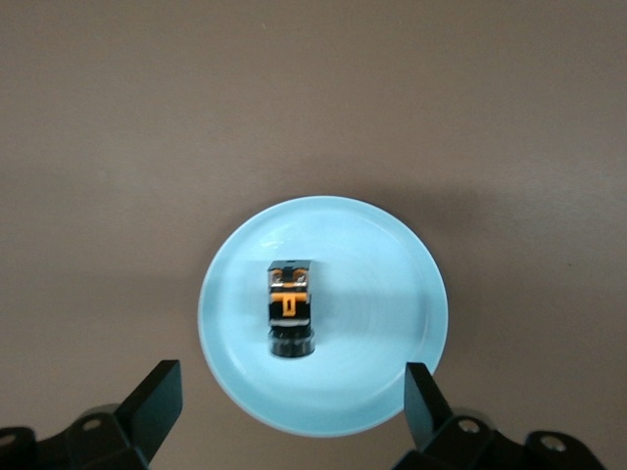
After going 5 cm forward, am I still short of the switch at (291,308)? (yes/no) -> yes
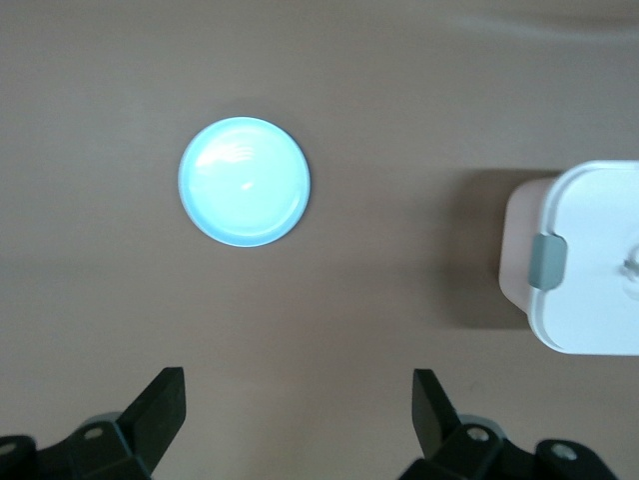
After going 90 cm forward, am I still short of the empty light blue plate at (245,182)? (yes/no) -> no
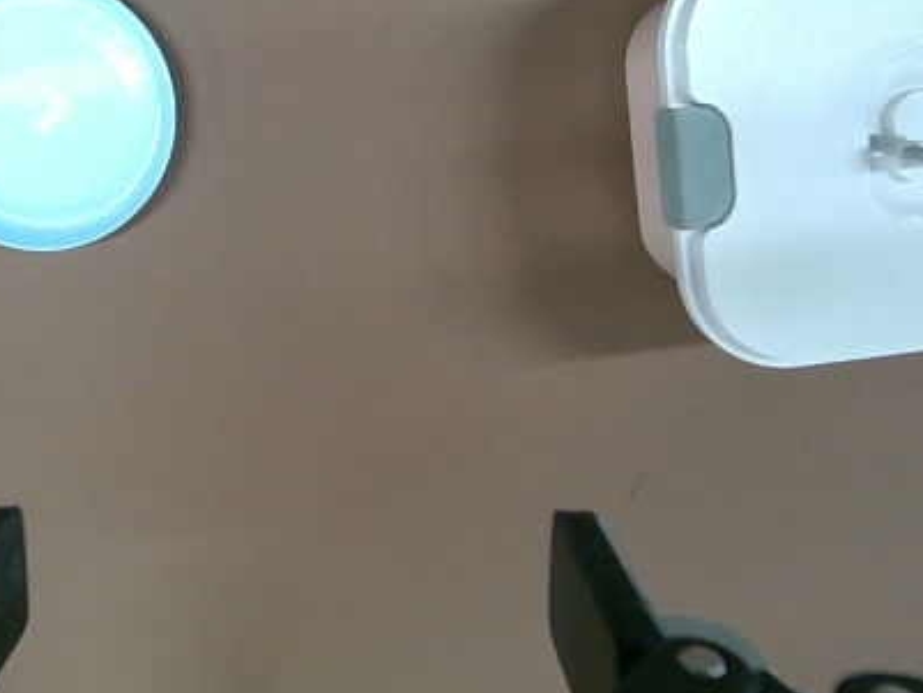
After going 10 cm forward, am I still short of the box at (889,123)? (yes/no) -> yes
